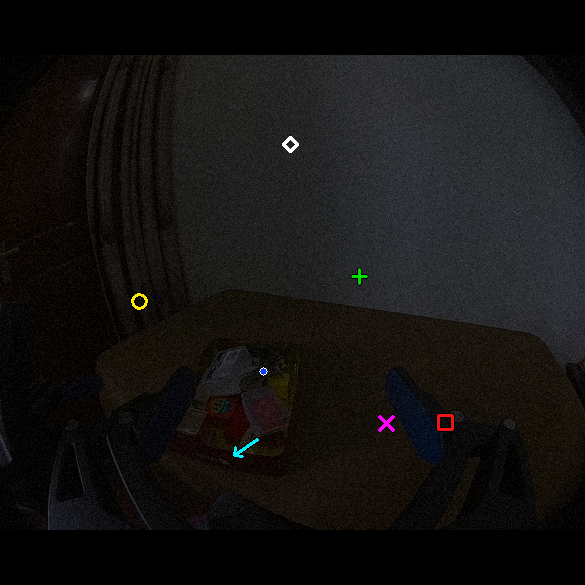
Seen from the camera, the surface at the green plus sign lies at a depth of 674 mm.
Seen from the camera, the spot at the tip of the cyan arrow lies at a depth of 222 mm.
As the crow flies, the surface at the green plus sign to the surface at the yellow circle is 934 mm.
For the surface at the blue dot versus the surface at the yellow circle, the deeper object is the surface at the yellow circle.
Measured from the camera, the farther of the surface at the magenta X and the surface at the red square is the surface at the magenta X.
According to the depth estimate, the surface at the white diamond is 599 mm from the camera.
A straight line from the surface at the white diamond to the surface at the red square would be 779 mm long.
